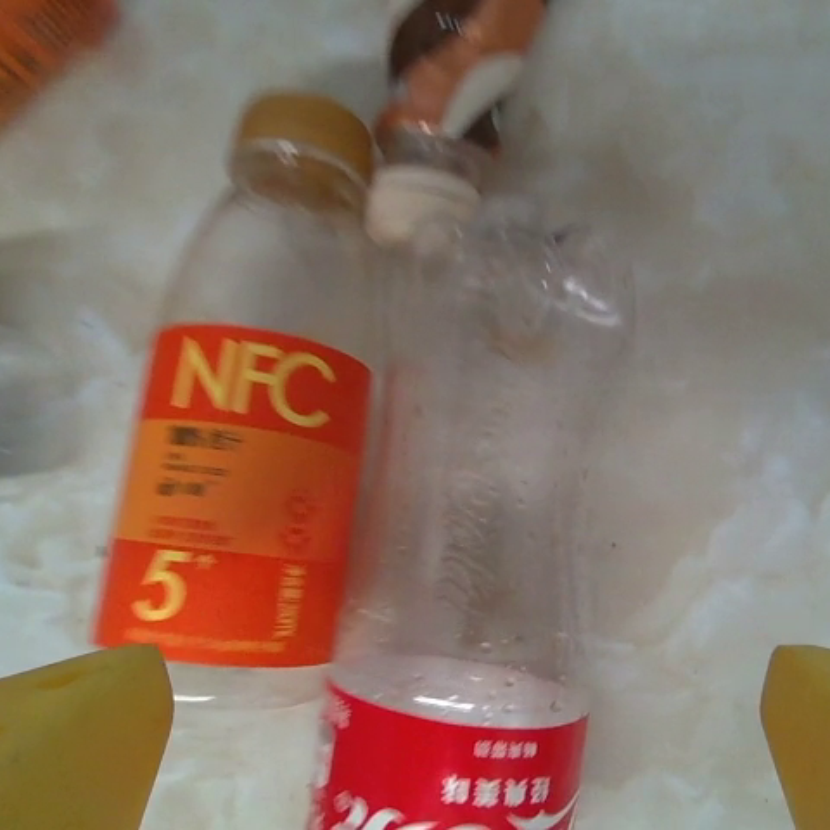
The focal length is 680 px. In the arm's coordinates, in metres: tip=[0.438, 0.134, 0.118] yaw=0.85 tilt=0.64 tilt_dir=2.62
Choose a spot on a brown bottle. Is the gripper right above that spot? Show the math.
Brown bottle: at (457, 51)
Spot straight below the gripper: (519, 608)
Offset right in the image ≈ -0.010 m
Offset up in the image ≈ 0.148 m
Image right, in the arm's axes = (cos(yaw), sin(yaw)) = (cos(0.85), sin(0.85)) = (0.660, 0.751)
Image up, in the arm's axes = (-sin(yaw), cos(yaw)) = (-0.751, 0.660)
Move = offset right · image right + offset up · image up = -0.010 · (0.660, 0.751) + 0.148 · (-0.751, 0.660) = (-0.118, 0.090) m
Target = tip + move = (0.438, 0.134) + (-0.118, 0.090) = (0.320, 0.224) m
Length of the move = √((-0.118)² + 0.090²) = 0.148 m
Lined up (within 0.02 m)? 0.148 ≥ 0.02, so no
